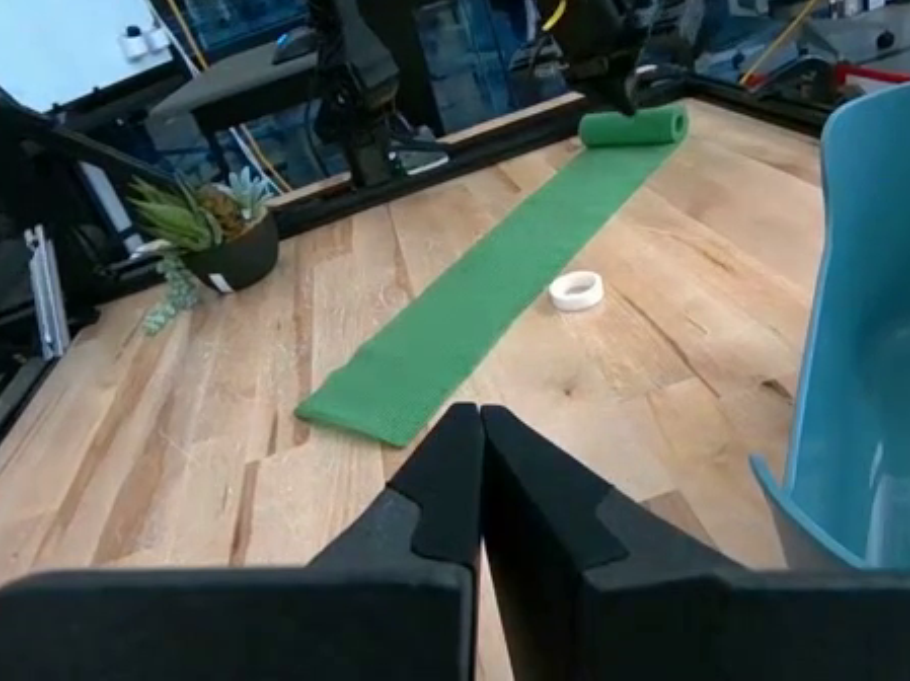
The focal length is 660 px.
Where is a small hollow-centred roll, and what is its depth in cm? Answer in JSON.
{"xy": [657, 126], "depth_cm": 63.2}
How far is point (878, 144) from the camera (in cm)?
28.2
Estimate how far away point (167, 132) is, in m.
1.06
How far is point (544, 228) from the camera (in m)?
0.56
